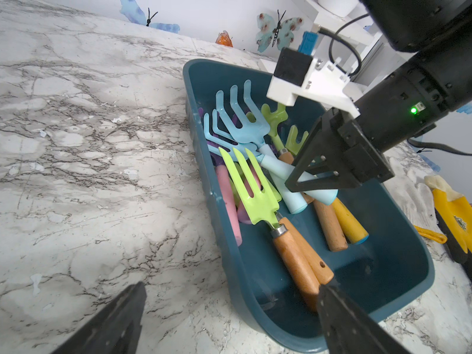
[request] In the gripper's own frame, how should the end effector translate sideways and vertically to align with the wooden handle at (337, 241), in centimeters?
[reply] 13.6 cm right, 9.1 cm down
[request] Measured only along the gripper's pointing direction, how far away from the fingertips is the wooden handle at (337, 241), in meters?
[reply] 0.131 m
